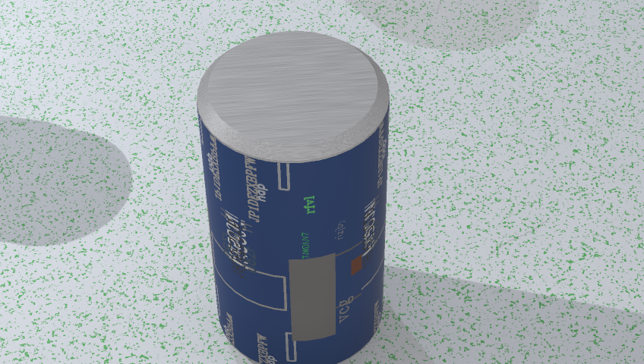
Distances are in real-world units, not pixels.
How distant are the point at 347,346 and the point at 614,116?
0.190 m

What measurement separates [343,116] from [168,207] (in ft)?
0.530

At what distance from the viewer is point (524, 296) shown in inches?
22.10

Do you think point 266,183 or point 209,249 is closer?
point 266,183

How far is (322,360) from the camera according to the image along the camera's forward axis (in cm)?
52.7

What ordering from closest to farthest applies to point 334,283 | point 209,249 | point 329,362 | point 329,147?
point 329,147
point 334,283
point 329,362
point 209,249

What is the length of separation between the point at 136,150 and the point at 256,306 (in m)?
0.143

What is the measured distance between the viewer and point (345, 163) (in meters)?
0.458

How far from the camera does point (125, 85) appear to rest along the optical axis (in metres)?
0.655

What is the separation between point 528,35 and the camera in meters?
0.678

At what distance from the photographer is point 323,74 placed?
47.4 centimetres

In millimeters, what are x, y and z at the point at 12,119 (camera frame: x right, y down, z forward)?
(-143, -29, 639)

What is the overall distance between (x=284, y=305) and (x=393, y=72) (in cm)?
19.1

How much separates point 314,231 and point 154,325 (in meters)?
0.109

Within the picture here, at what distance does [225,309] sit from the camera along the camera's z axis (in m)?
0.528

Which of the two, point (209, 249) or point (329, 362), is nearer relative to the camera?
point (329, 362)

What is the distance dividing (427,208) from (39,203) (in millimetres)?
169

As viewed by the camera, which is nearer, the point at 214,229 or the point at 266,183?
the point at 266,183

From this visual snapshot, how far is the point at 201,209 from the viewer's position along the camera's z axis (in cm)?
59.8

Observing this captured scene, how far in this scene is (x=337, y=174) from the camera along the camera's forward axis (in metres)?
0.459

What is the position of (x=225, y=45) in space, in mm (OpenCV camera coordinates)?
(-47, -67, 676)

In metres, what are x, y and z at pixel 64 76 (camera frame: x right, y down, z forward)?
(-0.123, -0.050, 0.660)

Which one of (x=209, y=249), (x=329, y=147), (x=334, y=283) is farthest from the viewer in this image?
(x=209, y=249)
